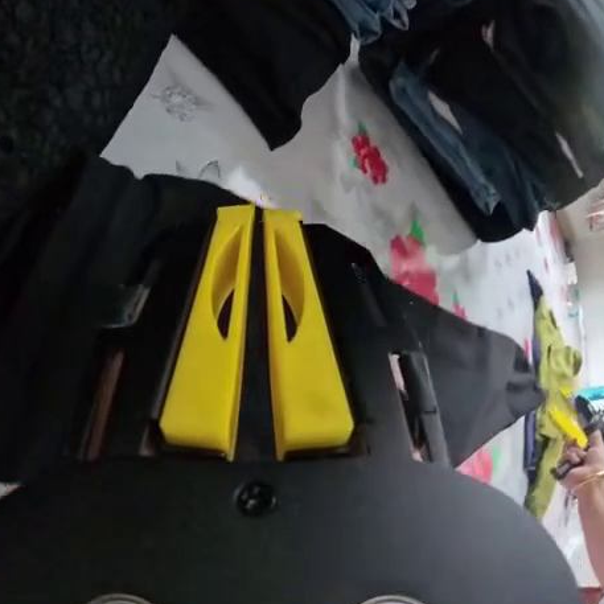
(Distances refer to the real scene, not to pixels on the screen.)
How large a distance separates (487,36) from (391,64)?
156 millimetres

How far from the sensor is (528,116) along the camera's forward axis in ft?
1.473

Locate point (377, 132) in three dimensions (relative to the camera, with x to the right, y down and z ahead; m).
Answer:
(0.123, -0.258, 0.531)

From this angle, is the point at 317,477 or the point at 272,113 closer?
the point at 317,477

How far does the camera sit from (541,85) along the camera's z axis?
1.298 feet

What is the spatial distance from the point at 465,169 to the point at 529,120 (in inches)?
6.39

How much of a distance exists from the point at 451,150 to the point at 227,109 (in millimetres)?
424

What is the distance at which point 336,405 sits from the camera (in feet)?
0.240

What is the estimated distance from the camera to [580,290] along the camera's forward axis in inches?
84.37

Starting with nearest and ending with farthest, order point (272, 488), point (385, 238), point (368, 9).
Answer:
point (272, 488), point (368, 9), point (385, 238)

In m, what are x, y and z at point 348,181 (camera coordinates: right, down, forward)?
(0.061, -0.150, 0.453)

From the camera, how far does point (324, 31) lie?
1.075 ft

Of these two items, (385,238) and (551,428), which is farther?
(551,428)

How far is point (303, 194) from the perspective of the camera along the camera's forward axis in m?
0.386

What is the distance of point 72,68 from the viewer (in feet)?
0.452

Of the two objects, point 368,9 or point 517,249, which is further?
point 517,249

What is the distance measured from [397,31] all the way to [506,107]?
7.80 inches

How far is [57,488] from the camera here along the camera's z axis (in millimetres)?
50

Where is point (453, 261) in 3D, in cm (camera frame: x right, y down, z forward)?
(28.2, -6.6, 65.9)

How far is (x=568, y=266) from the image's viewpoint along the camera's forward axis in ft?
6.579

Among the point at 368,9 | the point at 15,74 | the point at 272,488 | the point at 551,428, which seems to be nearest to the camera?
the point at 272,488

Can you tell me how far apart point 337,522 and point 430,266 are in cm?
57.4

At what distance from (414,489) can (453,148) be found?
63.0 centimetres
